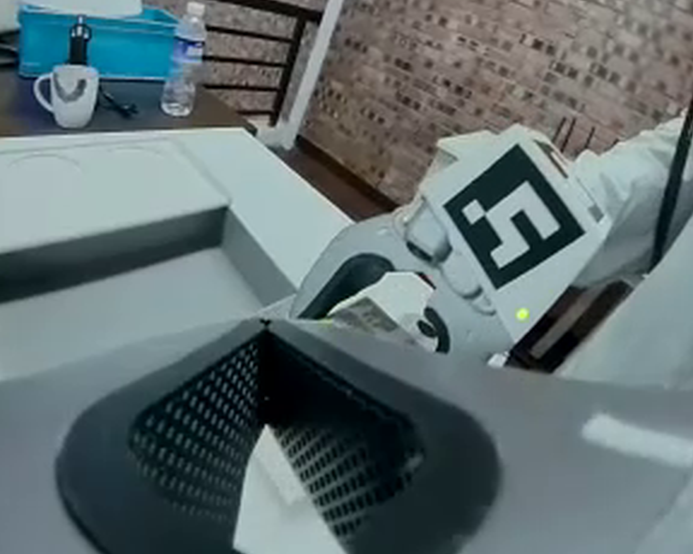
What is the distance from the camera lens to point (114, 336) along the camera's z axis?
27.4 centimetres

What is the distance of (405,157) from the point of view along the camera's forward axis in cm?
241.9

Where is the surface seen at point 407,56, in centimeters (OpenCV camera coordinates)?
(46.5, -137.0, 209.4)

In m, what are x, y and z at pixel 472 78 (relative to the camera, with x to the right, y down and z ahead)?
(0.806, -1.107, 1.960)

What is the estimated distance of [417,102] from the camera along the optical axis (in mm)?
2204

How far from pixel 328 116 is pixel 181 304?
259.1 cm

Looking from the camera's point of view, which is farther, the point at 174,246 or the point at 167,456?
the point at 174,246

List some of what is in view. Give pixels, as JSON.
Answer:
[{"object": "small white sheet", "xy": [277, 509]}]

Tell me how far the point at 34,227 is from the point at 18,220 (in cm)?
1.8

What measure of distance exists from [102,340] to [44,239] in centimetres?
9.7

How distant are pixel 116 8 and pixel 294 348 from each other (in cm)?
61.5

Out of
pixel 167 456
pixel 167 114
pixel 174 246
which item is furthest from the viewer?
pixel 167 114

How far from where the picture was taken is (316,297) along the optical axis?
0.890ft

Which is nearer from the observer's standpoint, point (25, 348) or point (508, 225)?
point (508, 225)

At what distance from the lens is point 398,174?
2496 mm

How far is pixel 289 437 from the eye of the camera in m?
0.116

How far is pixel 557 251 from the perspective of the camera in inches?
6.53

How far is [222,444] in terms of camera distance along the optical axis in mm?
99
